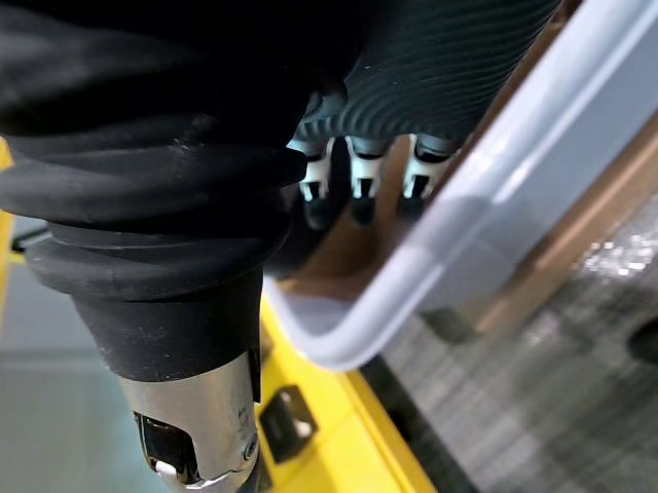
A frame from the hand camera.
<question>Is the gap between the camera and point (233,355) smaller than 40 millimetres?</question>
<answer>No</answer>
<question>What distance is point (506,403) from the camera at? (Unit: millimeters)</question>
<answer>The depth is 555 millimetres.</answer>
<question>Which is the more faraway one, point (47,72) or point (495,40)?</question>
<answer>Point (495,40) is farther.</answer>
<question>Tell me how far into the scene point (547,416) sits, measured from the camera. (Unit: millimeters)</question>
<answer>Its depth is about 514 millimetres.</answer>
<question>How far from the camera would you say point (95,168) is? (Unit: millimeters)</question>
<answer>I'd say 48 millimetres.</answer>
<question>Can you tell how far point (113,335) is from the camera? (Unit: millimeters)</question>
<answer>Point (113,335) sits about 67 millimetres away.</answer>
